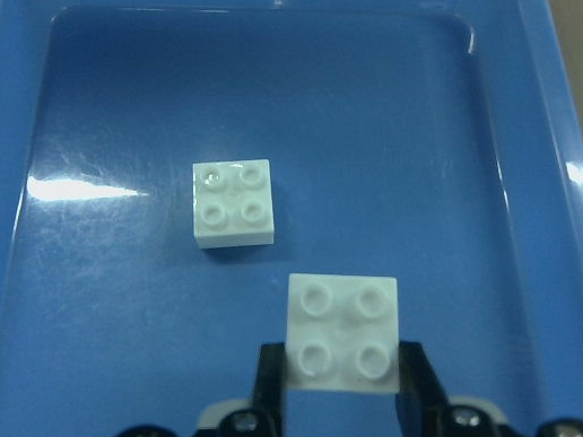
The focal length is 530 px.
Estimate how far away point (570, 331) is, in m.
0.204
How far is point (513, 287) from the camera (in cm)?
23.0
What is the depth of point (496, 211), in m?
0.243
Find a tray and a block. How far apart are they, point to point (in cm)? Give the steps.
Tray: pixel (385, 67), depth ~ 26.8 cm
Block: pixel (342, 339), depth ~ 14.8 cm
Gap across the image ~ 10.9 cm
Depth gap = 26.8 - 14.8 = 12.0 cm
Distance = sqrt(gap across the image**2 + depth gap**2) = sqrt(10.9**2 + 12.0**2) = 16.2 cm
